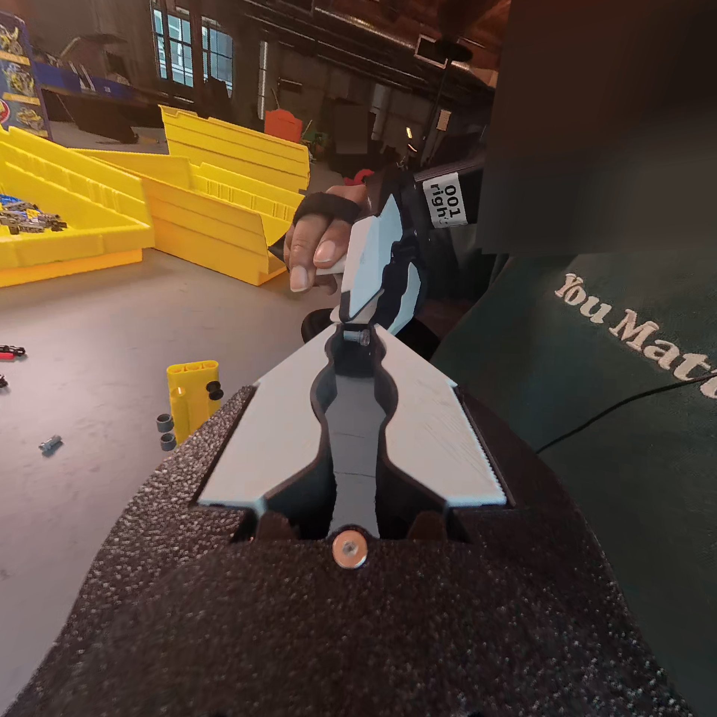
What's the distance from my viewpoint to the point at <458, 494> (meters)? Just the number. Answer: 0.065
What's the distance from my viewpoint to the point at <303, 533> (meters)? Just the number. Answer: 0.184
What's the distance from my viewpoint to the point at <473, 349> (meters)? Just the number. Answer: 0.266
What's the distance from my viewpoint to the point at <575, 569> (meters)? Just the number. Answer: 0.053
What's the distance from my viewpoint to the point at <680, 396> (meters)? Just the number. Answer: 0.131
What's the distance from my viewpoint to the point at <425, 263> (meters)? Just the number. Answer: 0.236
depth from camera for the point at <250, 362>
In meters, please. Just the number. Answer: 0.303
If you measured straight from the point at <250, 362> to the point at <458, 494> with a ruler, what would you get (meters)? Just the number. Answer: 0.273
